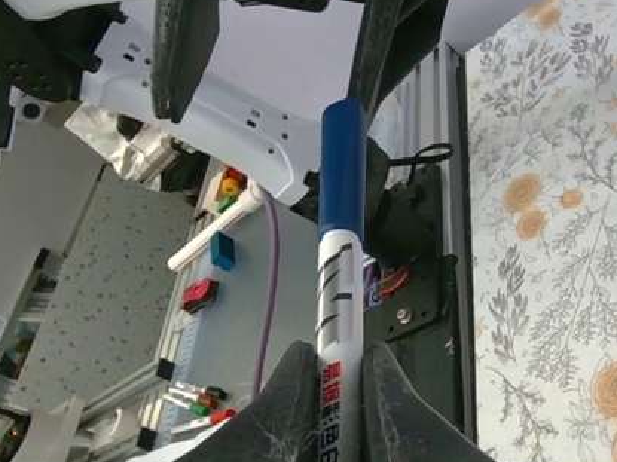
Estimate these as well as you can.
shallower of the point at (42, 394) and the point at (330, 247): The point at (330, 247).
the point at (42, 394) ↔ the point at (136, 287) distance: 0.542 m.
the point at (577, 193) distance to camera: 0.513 m.
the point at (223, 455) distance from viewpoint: 0.077 m.
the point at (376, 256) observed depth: 0.619 m.
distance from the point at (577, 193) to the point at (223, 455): 0.495 m.
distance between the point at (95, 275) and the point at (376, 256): 2.005 m.
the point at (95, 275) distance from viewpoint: 2.428 m.
